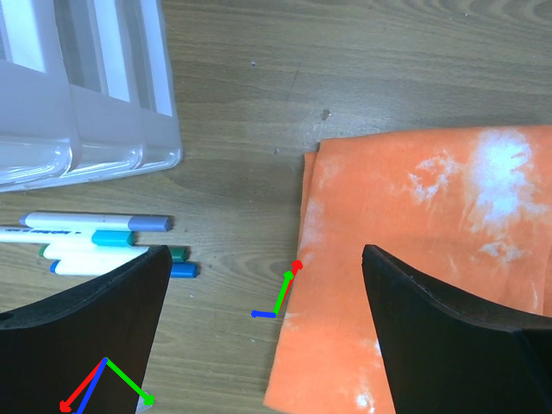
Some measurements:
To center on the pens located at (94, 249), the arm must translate left.
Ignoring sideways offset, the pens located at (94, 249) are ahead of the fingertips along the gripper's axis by 7.2 cm.
